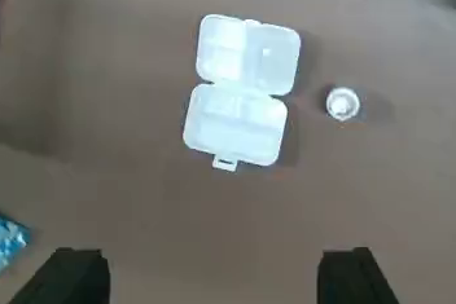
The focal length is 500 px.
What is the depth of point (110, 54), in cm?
59.3
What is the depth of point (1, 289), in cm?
68.6
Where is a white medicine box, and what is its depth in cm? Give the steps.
Location: (246, 57)
Edges: (229, 170), (253, 19)
Size in pixels = sqrt((253 - 229)^2 + (170 - 19)^2) = 153 px
True size ≈ 16.6 cm
Depth = focal length * true size / size in pixels = 500 * 16.6 / 153 = 54.2 cm
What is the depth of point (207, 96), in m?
0.56
